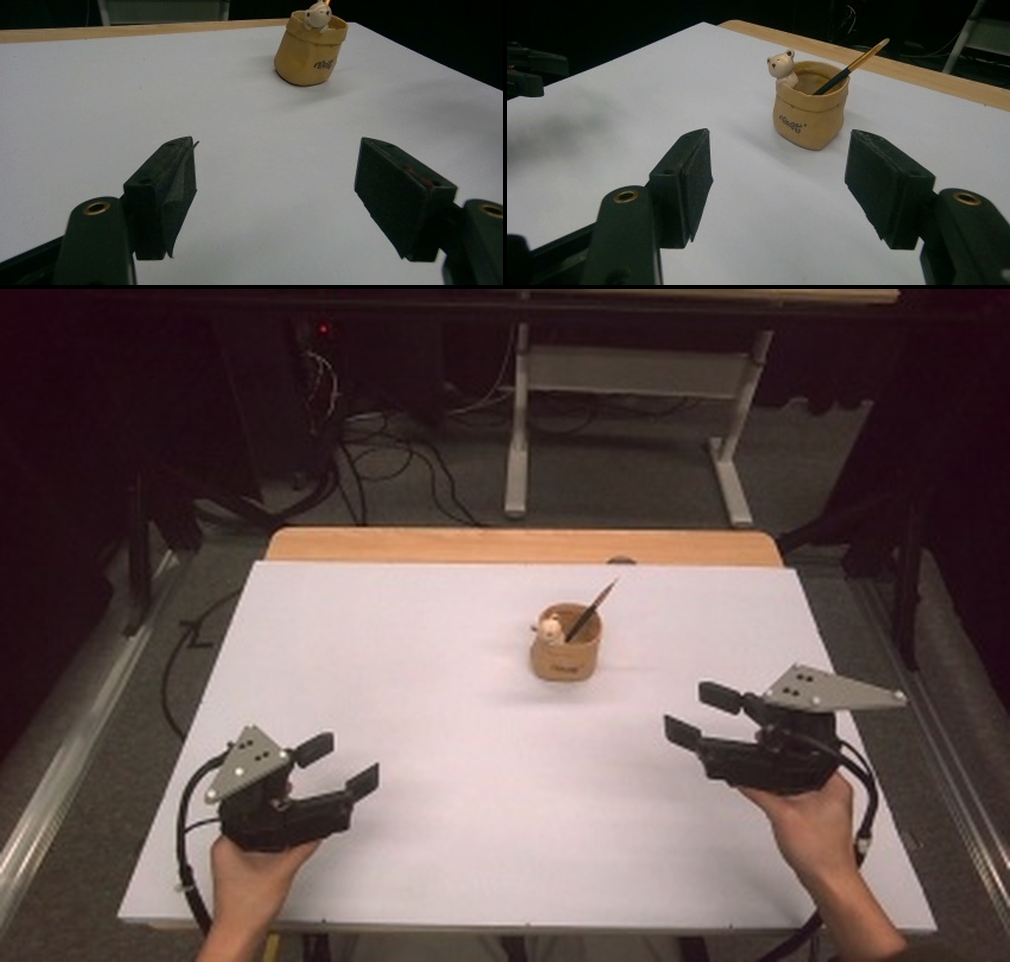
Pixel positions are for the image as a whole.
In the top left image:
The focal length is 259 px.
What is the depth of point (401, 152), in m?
0.084
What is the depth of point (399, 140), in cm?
30.1
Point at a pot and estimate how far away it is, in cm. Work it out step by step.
Pixel: (310, 49)
Opposite edges: (285, 32), (338, 52)
Span in the image = sqrt((338 - 285)^2 + (52 - 32)^2) = 57 px
Real span ≈ 7.5 cm
Distance = focal length * real span / span in the image = 259 * 7.5 / 57 = 34.1 cm
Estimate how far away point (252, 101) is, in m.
0.311
